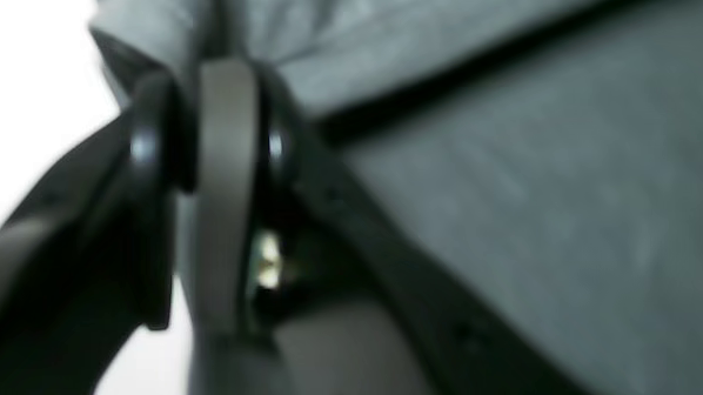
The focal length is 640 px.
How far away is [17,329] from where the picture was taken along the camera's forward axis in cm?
6.2

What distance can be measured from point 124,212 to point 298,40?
58mm

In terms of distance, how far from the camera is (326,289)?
0.284 feet

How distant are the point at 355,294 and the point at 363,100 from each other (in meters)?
0.055

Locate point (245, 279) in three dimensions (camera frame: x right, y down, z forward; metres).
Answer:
(-0.017, 0.013, 0.101)

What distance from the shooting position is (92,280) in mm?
81

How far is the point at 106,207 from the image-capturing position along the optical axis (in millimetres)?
83

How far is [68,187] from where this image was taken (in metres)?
0.082

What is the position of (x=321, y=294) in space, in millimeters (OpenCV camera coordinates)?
(-4, 13, 88)

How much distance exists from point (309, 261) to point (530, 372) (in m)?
0.033

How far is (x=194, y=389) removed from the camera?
153 millimetres

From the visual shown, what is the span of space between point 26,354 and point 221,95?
0.049 m

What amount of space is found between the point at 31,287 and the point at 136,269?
2.9 centimetres

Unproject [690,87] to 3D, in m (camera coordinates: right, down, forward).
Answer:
(0.053, -0.018, 0.117)

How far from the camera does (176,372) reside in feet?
0.513

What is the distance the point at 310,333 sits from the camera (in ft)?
0.307

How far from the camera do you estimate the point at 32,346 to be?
2.62 inches
